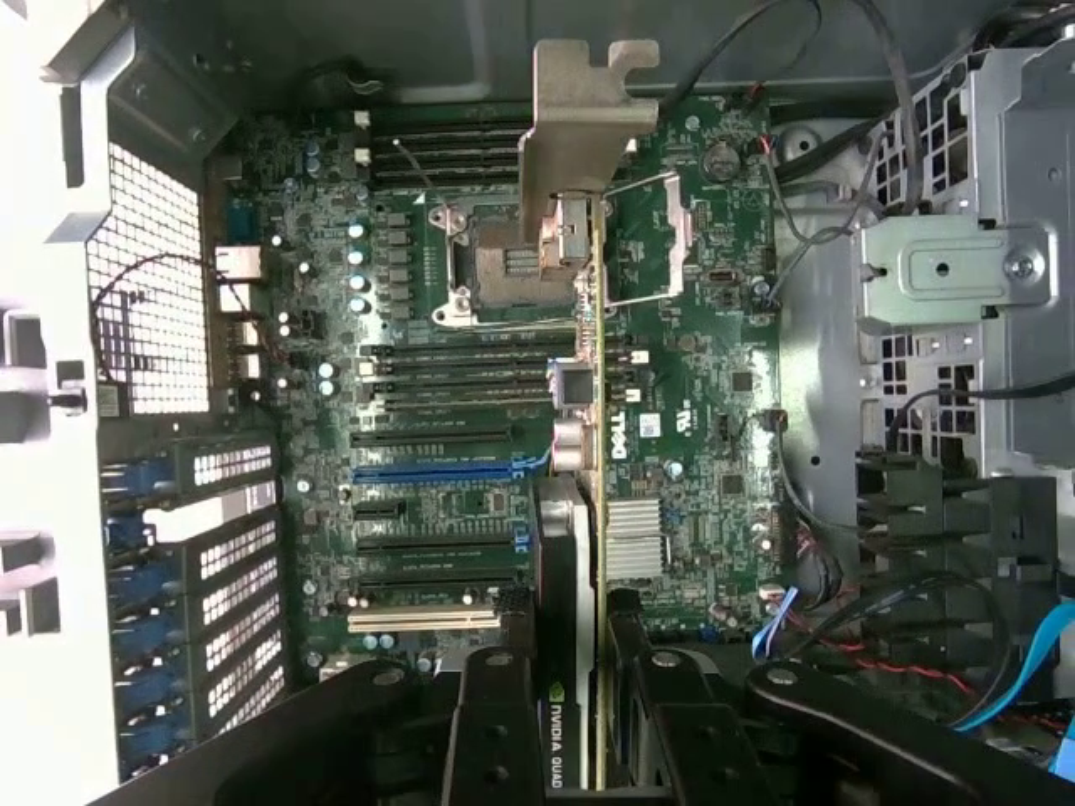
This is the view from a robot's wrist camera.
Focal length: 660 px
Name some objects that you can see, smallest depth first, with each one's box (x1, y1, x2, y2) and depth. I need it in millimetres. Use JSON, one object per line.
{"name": "blue flat cable", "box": [751, 586, 800, 660], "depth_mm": 284}
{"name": "blue flat cable", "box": [954, 603, 1075, 732], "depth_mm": 285}
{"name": "black cable", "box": [850, 0, 926, 215], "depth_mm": 288}
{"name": "black cable", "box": [885, 371, 1075, 450], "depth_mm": 290}
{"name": "black cable", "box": [658, 0, 823, 118], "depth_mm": 323}
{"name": "silver heat sink", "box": [605, 497, 663, 581], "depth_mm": 374}
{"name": "green motherboard", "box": [227, 97, 781, 670], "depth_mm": 375}
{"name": "black cable", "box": [793, 522, 843, 613], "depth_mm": 378}
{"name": "black cable", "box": [776, 118, 884, 185], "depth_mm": 383}
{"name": "black cable", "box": [769, 97, 892, 128], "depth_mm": 385}
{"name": "black cable", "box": [763, 133, 884, 306], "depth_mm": 386}

